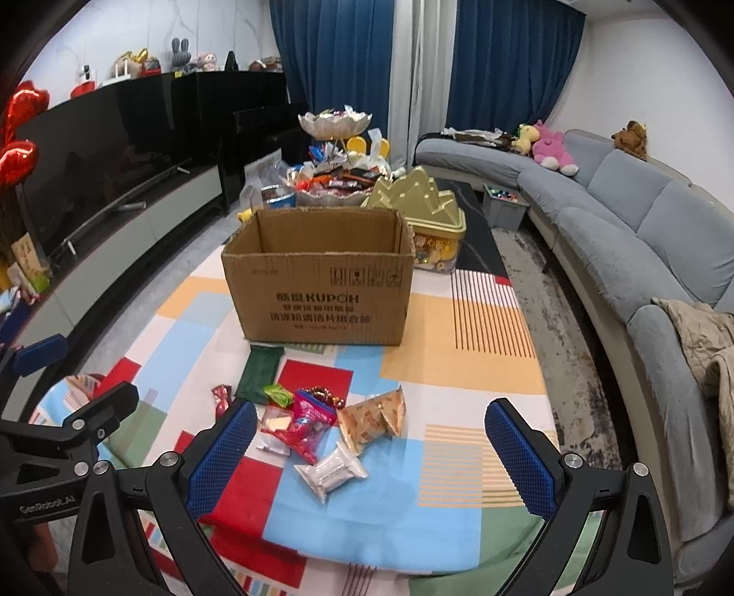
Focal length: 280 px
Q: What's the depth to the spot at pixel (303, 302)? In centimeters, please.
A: 34.3 cm
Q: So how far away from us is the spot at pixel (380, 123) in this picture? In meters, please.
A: 2.182 m
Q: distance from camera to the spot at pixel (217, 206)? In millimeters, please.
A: 1606 mm
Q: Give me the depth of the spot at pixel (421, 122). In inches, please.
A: 85.5 in
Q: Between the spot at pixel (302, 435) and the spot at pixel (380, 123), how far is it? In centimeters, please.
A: 270.1 cm
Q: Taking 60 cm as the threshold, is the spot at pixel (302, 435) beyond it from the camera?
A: No
